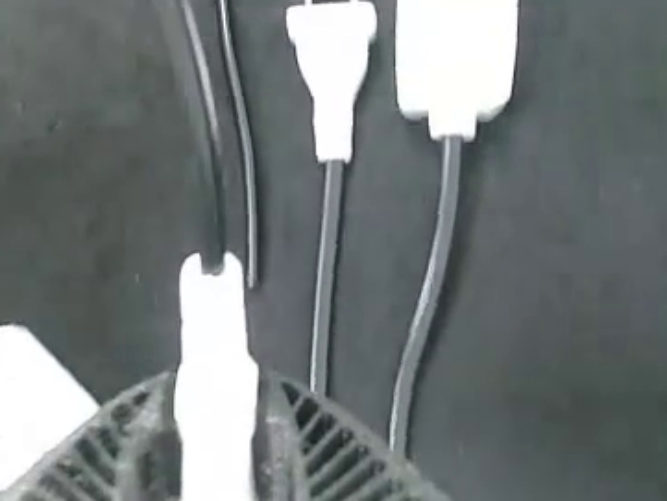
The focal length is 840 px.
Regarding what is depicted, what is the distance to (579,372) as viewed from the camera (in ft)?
0.75

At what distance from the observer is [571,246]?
233 mm

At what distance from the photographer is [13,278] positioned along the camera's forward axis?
22.9 cm

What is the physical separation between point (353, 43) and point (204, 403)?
13.9 cm

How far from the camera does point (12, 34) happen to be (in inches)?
9.39

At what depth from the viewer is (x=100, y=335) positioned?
0.23 m

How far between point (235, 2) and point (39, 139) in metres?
0.07

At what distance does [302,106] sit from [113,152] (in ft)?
0.18

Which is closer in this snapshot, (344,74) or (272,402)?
(272,402)

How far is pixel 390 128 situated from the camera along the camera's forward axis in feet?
0.78

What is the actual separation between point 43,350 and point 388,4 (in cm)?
13.6

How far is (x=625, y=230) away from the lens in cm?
23.4

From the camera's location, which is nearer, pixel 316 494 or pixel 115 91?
pixel 316 494

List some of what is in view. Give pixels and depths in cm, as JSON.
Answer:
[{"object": "white rectangular socket", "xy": [459, 10], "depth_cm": 22.2}]

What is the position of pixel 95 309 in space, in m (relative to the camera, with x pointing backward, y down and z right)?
(-0.229, 0.016, -0.066)

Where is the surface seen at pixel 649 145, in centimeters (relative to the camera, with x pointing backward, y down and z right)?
(-23.7, -2.8, 8.5)

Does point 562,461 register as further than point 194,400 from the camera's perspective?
Yes

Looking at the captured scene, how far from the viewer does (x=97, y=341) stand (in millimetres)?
228
